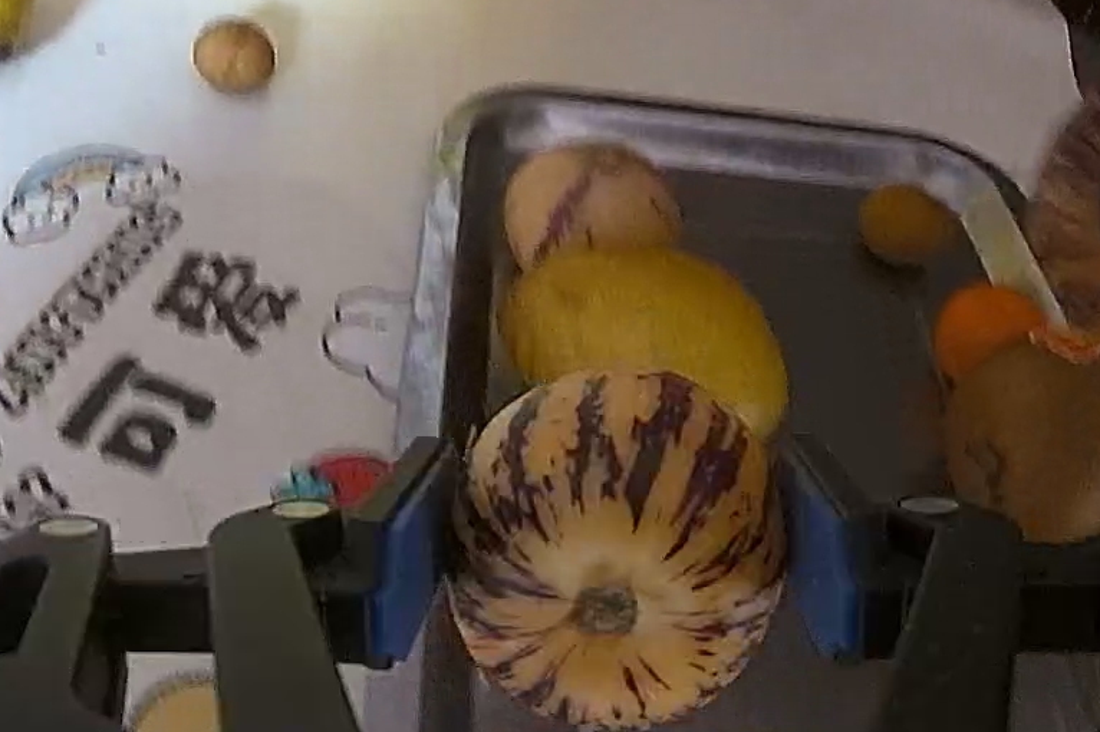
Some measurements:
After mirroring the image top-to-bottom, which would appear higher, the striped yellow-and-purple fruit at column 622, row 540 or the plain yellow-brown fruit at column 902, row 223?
the striped yellow-and-purple fruit
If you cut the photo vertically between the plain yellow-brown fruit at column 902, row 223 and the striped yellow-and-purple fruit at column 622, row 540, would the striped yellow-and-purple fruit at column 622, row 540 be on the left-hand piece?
yes
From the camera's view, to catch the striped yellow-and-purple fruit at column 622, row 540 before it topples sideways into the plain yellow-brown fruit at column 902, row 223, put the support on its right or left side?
right
